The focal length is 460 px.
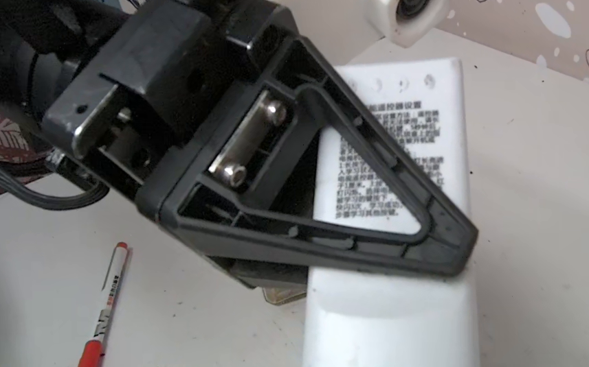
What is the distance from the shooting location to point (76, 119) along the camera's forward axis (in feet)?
0.404

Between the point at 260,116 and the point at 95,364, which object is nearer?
the point at 260,116

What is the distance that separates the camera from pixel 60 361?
371 millimetres

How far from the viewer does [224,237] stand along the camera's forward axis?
0.417 ft

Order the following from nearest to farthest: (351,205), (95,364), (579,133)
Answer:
(351,205) < (95,364) < (579,133)

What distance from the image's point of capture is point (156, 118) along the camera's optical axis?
0.133 meters

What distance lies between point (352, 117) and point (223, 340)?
0.264m

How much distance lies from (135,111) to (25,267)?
38.6 centimetres

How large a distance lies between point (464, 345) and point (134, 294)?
346 mm

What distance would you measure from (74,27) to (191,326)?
25.1cm

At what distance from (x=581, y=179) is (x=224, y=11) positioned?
1.378 ft

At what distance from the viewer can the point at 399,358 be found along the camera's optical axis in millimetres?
114

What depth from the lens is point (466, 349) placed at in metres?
0.111

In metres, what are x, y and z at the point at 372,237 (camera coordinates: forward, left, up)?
(0.124, -0.022, -0.014)

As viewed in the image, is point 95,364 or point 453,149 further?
point 95,364

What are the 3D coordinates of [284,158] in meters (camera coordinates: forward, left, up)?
(0.142, 0.002, 0.007)

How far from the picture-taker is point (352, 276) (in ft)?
0.422

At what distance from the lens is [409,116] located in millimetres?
144

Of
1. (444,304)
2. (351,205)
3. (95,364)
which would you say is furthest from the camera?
(95,364)

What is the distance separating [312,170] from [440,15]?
0.087 meters

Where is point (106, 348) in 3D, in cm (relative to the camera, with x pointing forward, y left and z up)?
(37.4, 13.4, -11.6)

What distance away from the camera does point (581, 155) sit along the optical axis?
0.453 m
